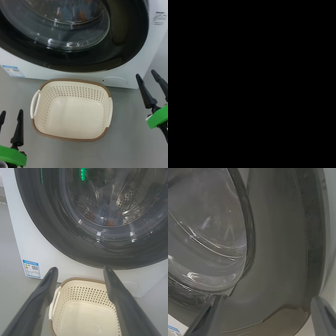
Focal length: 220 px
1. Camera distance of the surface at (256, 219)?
190 mm from the camera.
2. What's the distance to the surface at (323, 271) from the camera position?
I'd estimate 185 mm.
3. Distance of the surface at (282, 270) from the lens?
203 mm or so.
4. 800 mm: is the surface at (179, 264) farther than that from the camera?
nope
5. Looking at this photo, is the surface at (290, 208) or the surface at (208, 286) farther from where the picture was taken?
The surface at (208, 286) is further.
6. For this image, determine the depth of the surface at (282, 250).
Roughly 189 mm from the viewpoint.
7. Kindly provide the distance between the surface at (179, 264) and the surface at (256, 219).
Just about 266 mm.
